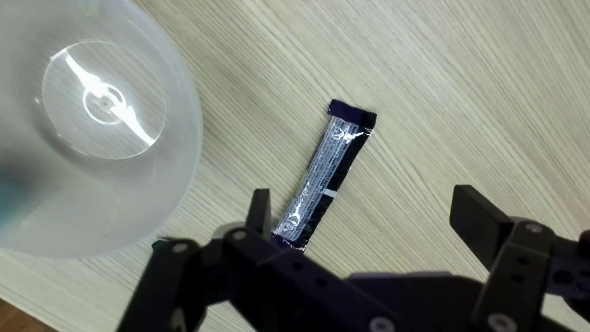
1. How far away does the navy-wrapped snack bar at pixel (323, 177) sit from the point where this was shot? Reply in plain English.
The camera is 0.314m from the navy-wrapped snack bar at pixel (323, 177).
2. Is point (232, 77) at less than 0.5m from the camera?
yep
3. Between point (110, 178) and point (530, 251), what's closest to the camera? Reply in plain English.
Going with point (530, 251).
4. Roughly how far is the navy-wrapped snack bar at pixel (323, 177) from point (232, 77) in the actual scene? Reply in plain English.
My estimate is 0.123m.
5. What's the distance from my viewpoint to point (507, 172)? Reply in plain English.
Approximately 0.347m.
